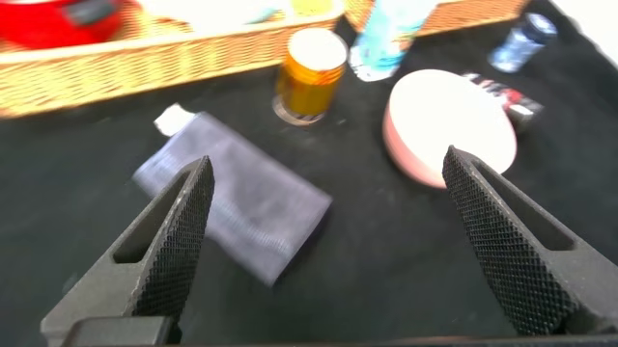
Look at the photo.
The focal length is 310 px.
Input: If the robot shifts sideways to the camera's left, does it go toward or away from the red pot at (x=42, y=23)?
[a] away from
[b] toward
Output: [b]
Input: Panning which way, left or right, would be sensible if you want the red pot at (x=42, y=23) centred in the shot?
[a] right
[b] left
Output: [b]
